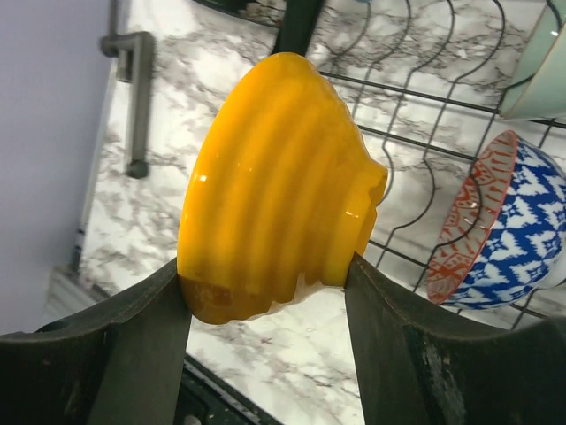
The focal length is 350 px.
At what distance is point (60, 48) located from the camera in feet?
1.632

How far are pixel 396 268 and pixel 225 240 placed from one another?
0.238m

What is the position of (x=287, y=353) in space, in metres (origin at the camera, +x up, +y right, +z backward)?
(-0.149, 0.003, -0.371)

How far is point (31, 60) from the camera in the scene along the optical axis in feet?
1.557

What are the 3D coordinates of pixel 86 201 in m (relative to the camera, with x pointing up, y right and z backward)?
(0.022, -0.335, -0.580)

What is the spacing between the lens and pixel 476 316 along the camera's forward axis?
279 mm

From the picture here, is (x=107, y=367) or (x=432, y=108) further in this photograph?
(x=432, y=108)

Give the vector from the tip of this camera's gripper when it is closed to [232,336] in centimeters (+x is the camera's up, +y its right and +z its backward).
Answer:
(-12.5, -5.7, -26.0)

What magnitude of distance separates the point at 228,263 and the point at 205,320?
1.04 inches

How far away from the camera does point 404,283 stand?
0.308 meters

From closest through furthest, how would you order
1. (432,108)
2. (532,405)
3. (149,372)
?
(532,405)
(149,372)
(432,108)

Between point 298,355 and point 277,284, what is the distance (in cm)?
27.5

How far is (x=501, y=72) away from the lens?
10.63 inches

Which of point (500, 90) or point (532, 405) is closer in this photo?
point (532, 405)

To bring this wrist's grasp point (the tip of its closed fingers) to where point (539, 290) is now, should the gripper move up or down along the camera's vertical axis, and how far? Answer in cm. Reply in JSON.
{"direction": "down", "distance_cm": 3.8}

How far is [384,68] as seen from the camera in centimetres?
31.6

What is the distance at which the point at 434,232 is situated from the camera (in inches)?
11.64

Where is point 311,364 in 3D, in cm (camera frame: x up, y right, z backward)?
(-15.4, 2.7, -35.7)

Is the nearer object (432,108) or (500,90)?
(500,90)

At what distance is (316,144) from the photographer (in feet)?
0.383

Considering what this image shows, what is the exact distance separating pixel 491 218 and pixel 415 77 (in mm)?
137

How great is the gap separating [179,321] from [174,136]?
0.381m

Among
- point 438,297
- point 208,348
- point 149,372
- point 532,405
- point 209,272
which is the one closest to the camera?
point 532,405

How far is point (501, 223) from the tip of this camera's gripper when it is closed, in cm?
11.4

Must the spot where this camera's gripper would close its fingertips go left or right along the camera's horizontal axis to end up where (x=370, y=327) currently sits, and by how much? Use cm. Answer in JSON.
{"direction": "right", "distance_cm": 3.1}

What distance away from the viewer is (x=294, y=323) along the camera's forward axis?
0.366 metres

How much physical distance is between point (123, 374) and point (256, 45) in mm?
383
